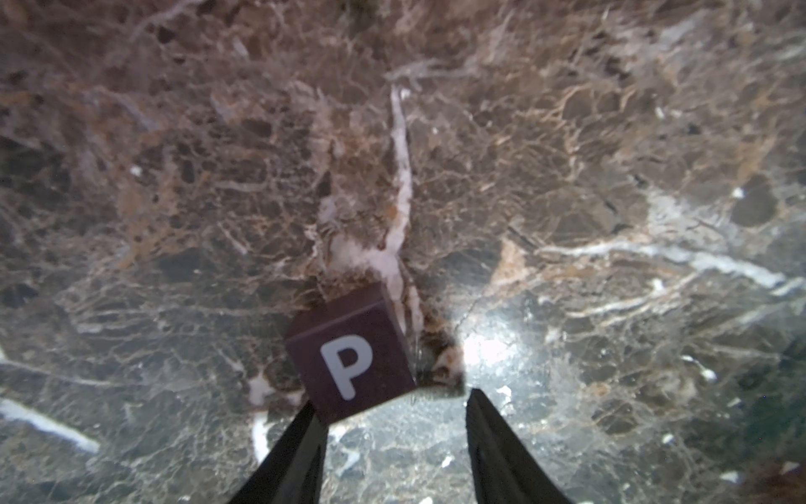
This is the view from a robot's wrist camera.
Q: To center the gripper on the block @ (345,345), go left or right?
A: left
